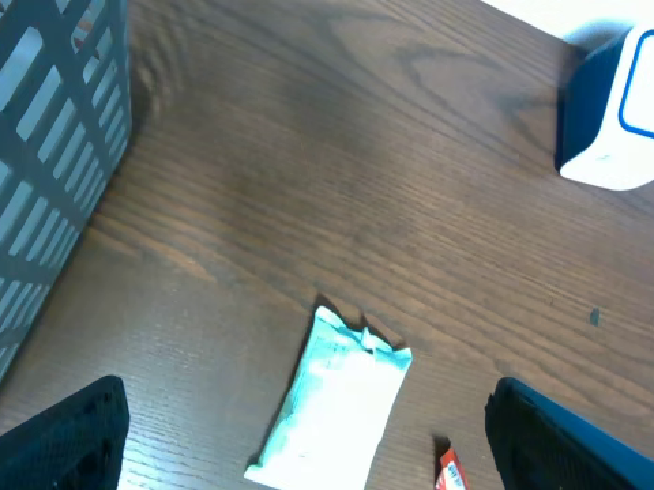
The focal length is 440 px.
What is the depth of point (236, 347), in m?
0.331
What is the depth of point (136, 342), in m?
0.317
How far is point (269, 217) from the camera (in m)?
0.354
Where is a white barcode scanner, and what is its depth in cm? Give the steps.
Pixel: (632, 89)
Edges: (608, 188), (649, 27)
Span in the image = √((649 - 608)² + (188 - 27)²) = 166 px
Physical span ≈ 13.9 cm
Depth = focal length · physical span / span in the image = 440 · 13.9 / 166 = 36.8 cm
